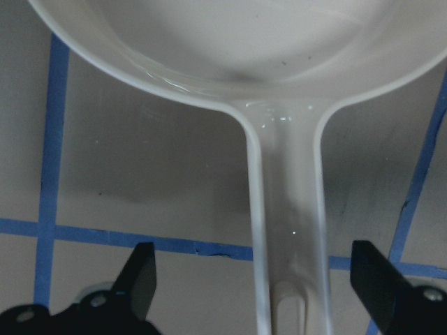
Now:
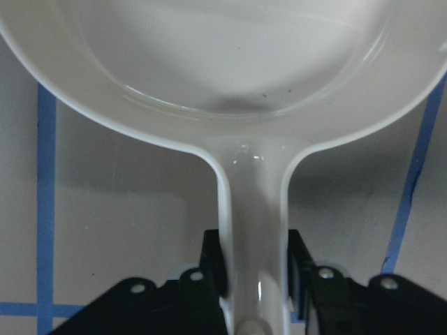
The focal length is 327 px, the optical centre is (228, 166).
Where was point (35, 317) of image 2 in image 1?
[36, 237]
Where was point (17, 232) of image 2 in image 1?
[23, 141]
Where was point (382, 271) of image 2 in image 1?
[401, 215]
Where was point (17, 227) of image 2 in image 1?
[22, 134]
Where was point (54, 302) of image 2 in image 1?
[57, 222]
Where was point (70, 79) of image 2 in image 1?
out of view
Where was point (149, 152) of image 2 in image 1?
[167, 62]
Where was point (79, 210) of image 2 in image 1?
[90, 121]
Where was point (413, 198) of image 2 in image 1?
[437, 137]
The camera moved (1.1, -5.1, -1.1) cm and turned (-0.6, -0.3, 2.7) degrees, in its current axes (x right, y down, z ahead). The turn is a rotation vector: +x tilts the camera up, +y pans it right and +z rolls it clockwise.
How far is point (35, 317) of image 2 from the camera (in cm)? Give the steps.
In image 1: (36, 237)
Lens distortion: small
With the camera's turn undone = (36, 237) rotated by (0.6, 0.3, -2.7) degrees = (42, 242)
Shift in y = 242 - 317 = -75 px
Pixels from centre = 242 - 166 = 76 px
Depth = (focal length * move down - pixels from centre * move ahead) / shift = (327 * (-5.1) - 76 * (-1.1)) / (-75) = (-1667.7 - (-83.6)) / (-75) = -1584.1 / (-75) = 21.1 cm
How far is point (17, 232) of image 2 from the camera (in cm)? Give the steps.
In image 1: (23, 141)
Lens distortion: small
With the camera's turn undone = (23, 141) rotated by (0.6, 0.3, -2.7) degrees = (24, 147)
Shift in y = 147 - 232 = -85 px
Pixels from centre = 147 - 166 = -19 px
Depth = (focal length * move down - pixels from centre * move ahead) / shift = (327 * (-5.1) - (-19) * (-1.1)) / (-85) = (-1667.7 - 20.9) / (-85) = -1688.6 / (-85) = 19.9 cm
